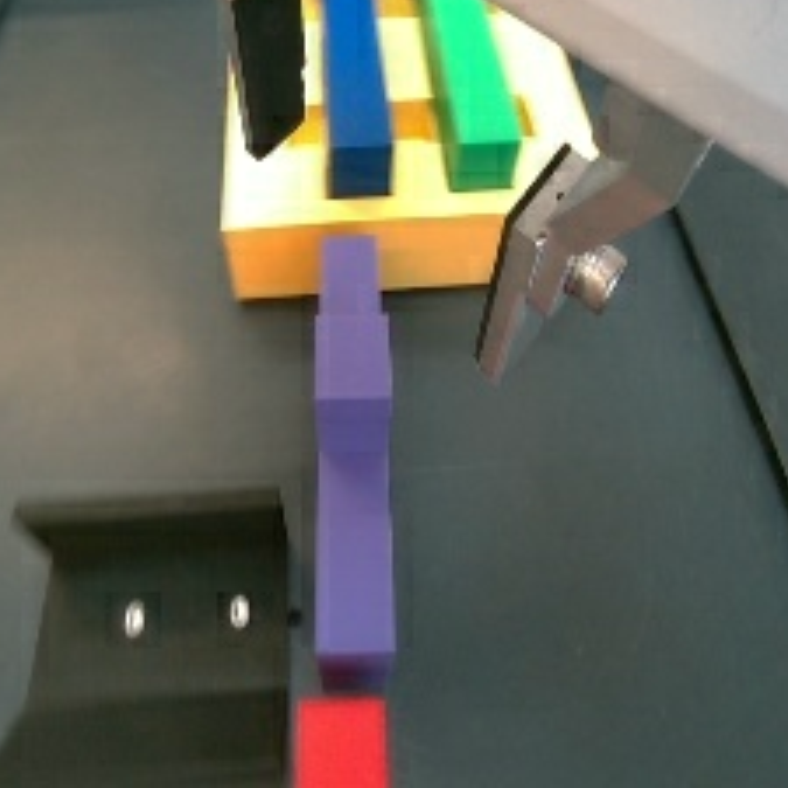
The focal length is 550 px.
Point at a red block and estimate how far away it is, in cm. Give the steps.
Location: (344, 744)
Edge pixels: (299, 742), (386, 742)
Apparent span = 386 - 299 = 87 px
Physical span ≈ 3.1 cm
Distance from the camera = focal length * physical span / apparent span = 550 * 3.1 / 87 = 19.6 cm
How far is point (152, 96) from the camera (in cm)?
44.1
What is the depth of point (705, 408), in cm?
32.5
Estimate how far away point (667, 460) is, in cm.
31.0
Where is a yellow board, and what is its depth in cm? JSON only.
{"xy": [278, 211], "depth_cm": 31.4}
